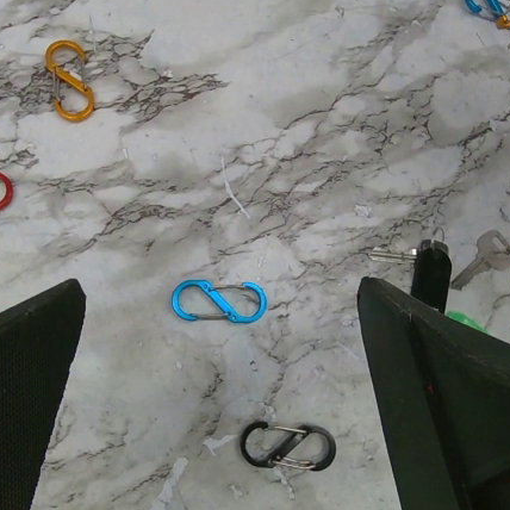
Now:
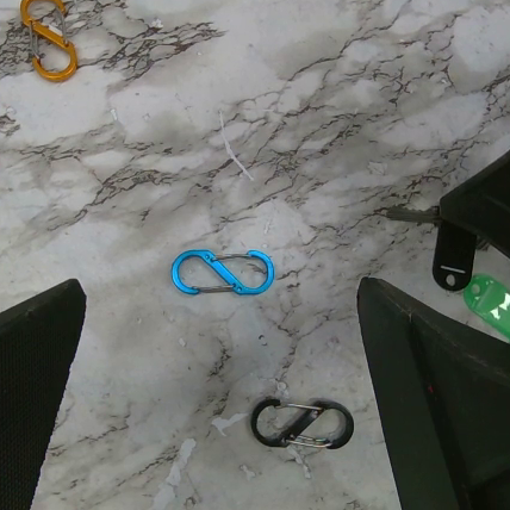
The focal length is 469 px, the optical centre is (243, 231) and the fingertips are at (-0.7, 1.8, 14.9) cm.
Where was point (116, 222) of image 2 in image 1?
[122, 251]
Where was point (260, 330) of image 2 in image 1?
[251, 356]
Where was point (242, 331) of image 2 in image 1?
[235, 357]
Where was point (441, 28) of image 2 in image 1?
[422, 87]
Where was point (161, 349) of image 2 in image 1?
[159, 371]
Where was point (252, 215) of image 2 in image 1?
[248, 249]
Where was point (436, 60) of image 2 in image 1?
[417, 115]
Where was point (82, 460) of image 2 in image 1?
[80, 475]
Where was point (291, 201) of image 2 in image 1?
[283, 238]
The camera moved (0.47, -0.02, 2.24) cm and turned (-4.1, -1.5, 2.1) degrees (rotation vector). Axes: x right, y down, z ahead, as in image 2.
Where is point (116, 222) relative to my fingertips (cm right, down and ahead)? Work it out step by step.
In image 1: (122, 251)
Lens distortion: small
With the camera's turn undone = (122, 251) rotated by (4.1, 1.5, -2.1) degrees = (135, 222)
Disparity in x = 135 - 116 = 19 px
Pixels from centre = 135 - 243 = -108 px
Depth = (focal length * move right - pixels from centre * move ahead) / disparity = (469 * 0.47 - (-108) * 2.24) / 19 = (220.43 - (-241.92)) / 19 = 462.35 / 19 = 24.3 cm
Right of the camera = (x - centre x) * depth / focal length = (116 - 243) * 24.3 / 469 = -6.6 cm
Down from the camera = (y - centre y) * depth / focal length = (222 - 231) * 24.3 / 469 = -0.5 cm
From the fingertips = (right, down, depth) - fingertips = (-6.6, -0.5, 24.3) - (-0.7, 1.8, 14.9) = (-5.9, -2.3, 9.4) cm
If I closed now, would that point be between the fingertips? no
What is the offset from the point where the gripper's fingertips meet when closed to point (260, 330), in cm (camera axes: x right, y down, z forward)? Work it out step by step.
In image 1: (251, 356)
Lens distortion: small, but the point shifts too little to triangulate reliably
Depth by eye ≈ 23.8 cm
Right of the camera = (x - centre x) * depth / focal length = (260 - 243) * 23.8 / 469 = 0.9 cm
Down from the camera = (y - centre y) * depth / focal length = (330 - 231) * 23.8 / 469 = 5.0 cm
From the fingertips = (right, down, depth) - fingertips = (0.9, 5.0, 23.8) - (-0.7, 1.8, 14.9) = (1.6, 3.2, 8.9) cm
If I closed now, would that point be between the fingertips? no
